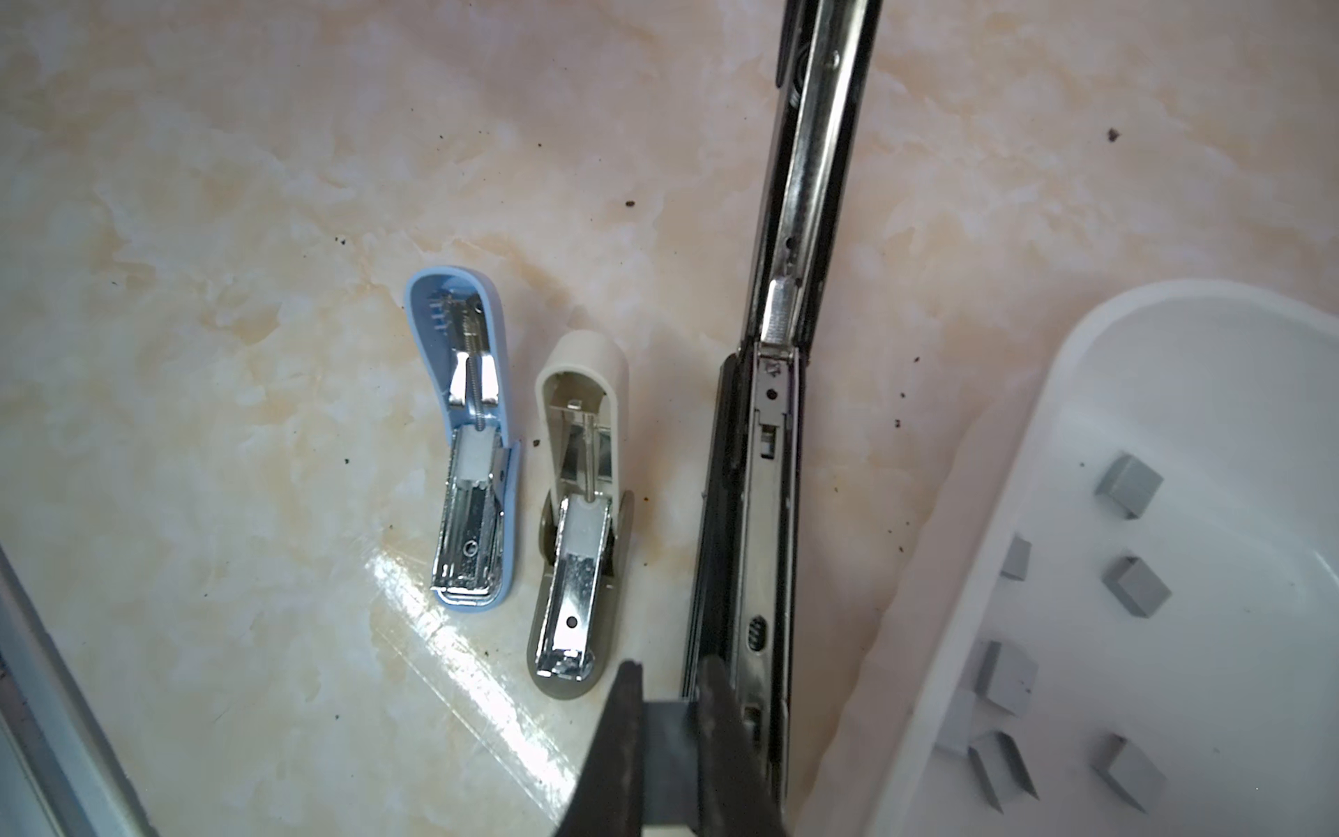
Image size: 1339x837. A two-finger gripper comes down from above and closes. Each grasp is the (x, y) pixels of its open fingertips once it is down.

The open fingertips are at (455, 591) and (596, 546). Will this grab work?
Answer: No

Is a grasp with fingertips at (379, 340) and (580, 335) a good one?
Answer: Yes

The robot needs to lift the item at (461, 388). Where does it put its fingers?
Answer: [[408, 366], [548, 356]]

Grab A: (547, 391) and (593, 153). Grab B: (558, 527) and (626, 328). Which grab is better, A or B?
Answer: B

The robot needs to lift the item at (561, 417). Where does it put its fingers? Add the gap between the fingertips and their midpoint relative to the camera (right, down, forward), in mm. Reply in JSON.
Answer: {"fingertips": [[522, 438], [652, 458]], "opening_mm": 40, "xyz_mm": [-24, 8, 141]}

